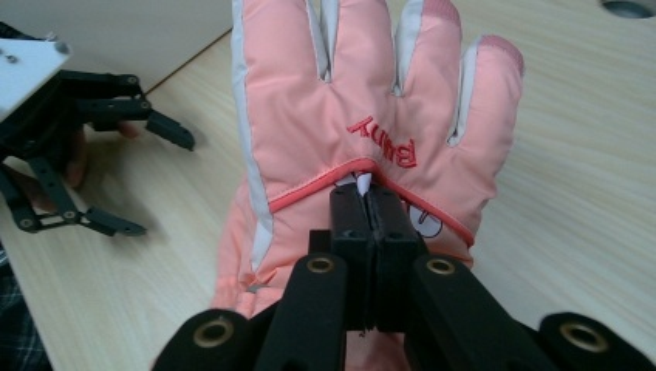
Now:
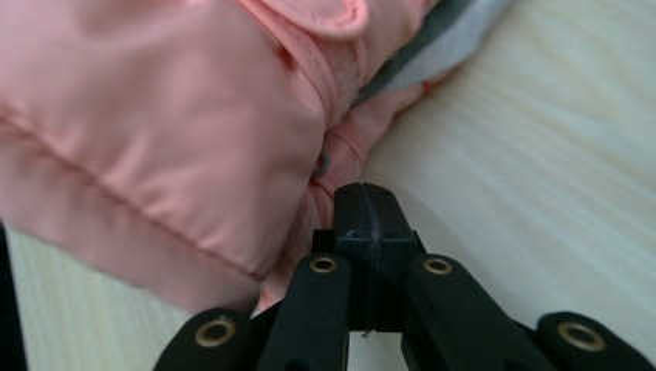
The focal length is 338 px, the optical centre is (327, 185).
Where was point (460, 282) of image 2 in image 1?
on the gripper
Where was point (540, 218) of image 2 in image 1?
hidden
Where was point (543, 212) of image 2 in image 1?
hidden
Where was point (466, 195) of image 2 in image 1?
hidden
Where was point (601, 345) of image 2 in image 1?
on the gripper
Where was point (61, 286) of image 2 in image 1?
out of view
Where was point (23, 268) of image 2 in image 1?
out of view
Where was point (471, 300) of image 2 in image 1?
on the gripper
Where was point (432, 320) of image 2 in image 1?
on the gripper
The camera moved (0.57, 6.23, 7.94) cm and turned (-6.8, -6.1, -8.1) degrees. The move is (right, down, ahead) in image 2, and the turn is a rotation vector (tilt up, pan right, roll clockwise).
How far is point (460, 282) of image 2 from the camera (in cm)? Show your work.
In image 1: it moves with the camera, so can't triangulate
Depth ≈ 6.5 cm
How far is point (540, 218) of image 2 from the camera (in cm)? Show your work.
In image 1: hidden, so can't triangulate
Depth ≈ 11.5 cm
